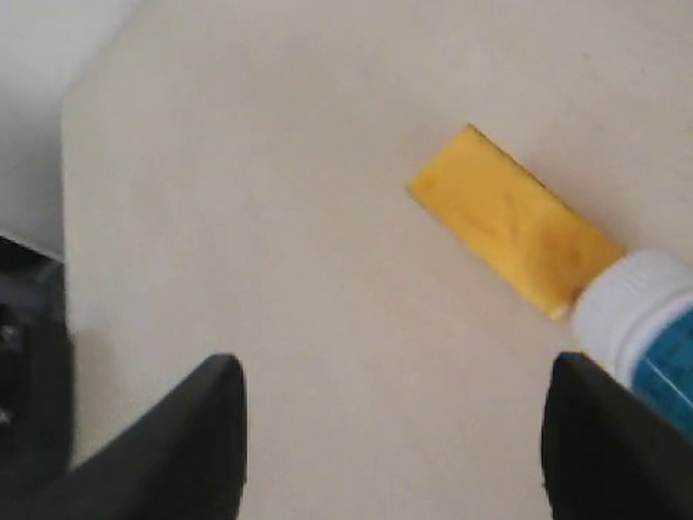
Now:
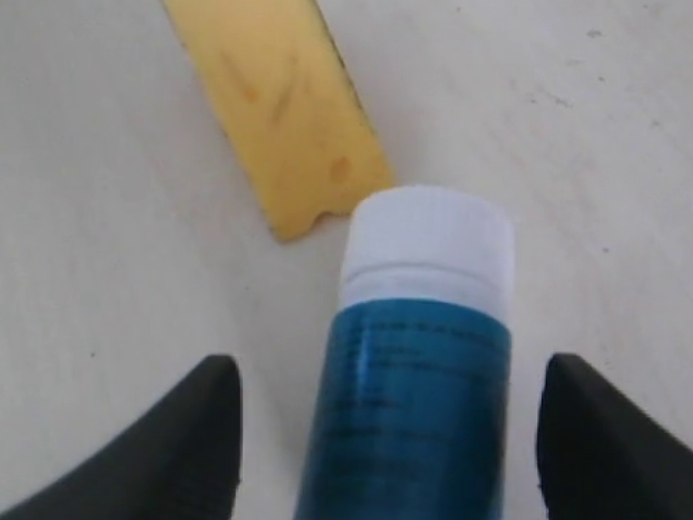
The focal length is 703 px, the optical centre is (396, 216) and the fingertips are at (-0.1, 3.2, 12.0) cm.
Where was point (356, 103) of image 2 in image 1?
[565, 208]
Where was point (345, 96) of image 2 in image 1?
[555, 206]
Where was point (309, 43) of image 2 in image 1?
[514, 183]
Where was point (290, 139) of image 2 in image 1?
[530, 250]
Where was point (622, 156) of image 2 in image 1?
out of view
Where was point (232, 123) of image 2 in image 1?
[489, 257]
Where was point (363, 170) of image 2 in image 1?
[591, 250]
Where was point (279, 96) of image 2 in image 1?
[510, 226]
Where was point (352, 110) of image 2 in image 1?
[564, 214]
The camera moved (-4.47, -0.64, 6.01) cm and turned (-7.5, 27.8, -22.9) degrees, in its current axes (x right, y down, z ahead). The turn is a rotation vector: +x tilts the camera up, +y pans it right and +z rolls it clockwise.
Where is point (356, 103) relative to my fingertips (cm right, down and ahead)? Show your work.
Same point in image 1: (565, 208)
Lens distortion: small
Corrected for the turn = (565, 208) rotated by (7.5, -27.8, 22.9) degrees = (234, 114)
Parallax in x = 234 - 356 = -122 px
Pixels from centre = 234 - 396 = -162 px
Depth = (focal length * move right - pixels from centre * move ahead) / parallax = (703 * (-4.47) - (-162) * 6.01) / (-122) = (-3142.41 - (-973.62)) / (-122) = -2168.79 / (-122) = 17.8 cm
Right of the camera = (x - centre x) * depth / focal length = (356 - 396) * 17.8 / 703 = -1.0 cm
Down from the camera = (y - centre y) * depth / focal length = (103 - 216) * 17.8 / 703 = -2.9 cm
From the fingertips = (right, down, depth) - fingertips = (-1.0, -2.9, 17.8) - (-0.1, 3.2, 12.0) = (-0.9, -6.1, 5.8) cm
Between the fingers? no
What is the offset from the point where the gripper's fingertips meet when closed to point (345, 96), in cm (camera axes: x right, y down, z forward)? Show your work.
Same point in image 1: (555, 206)
Lens distortion: small
Corrected for the turn = (555, 206) rotated by (7.5, -27.8, 22.9) degrees = (226, 108)
Parallax in x = 226 - 345 = -119 px
Pixels from centre = 226 - 396 = -170 px
Depth = (focal length * move right - pixels from centre * move ahead) / parallax = (703 * (-4.47) - (-170) * 6.01) / (-119) = (-3142.41 - (-1021.7)) / (-119) = -2120.71 / (-119) = 17.8 cm
Right of the camera = (x - centre x) * depth / focal length = (345 - 396) * 17.8 / 703 = -1.3 cm
Down from the camera = (y - centre y) * depth / focal length = (96 - 216) * 17.8 / 703 = -3.0 cm
From the fingertips = (right, down, depth) - fingertips = (-1.3, -3.0, 17.8) - (-0.1, 3.2, 12.0) = (-1.2, -6.2, 5.8) cm
Between the fingers? no
